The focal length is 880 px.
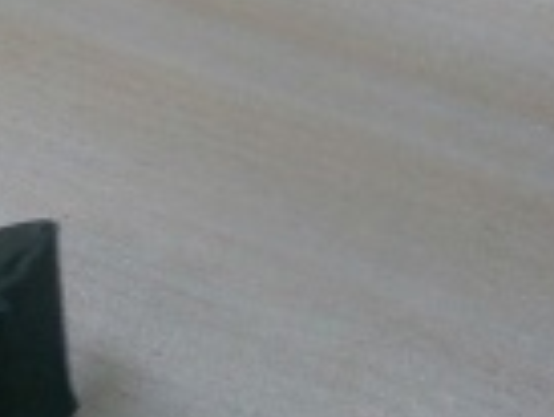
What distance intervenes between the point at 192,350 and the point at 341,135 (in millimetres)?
37

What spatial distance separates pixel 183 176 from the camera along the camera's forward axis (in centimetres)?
12.2

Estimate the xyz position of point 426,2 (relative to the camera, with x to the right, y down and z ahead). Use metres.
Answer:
(0.023, -0.032, 0.135)

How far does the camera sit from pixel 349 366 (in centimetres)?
10.8

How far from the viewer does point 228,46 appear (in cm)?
13.2

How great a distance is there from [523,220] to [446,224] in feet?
0.034

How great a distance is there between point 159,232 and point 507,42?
0.059 m

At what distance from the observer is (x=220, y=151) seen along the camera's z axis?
0.405 feet

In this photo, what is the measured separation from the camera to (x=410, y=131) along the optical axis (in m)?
0.124

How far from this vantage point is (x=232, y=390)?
0.107 meters

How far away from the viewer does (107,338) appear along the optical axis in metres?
0.111

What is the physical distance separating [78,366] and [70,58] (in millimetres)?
48

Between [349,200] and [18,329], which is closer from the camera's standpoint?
[18,329]

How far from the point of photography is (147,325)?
0.366 ft

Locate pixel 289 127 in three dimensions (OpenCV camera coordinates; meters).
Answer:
(0.002, -0.011, 0.125)

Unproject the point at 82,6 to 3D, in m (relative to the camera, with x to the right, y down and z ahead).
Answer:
(-0.030, -0.031, 0.137)

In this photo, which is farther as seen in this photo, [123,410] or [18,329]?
[123,410]

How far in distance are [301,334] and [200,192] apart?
0.081 feet

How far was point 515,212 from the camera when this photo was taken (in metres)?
0.117

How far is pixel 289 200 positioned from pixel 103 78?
35 mm
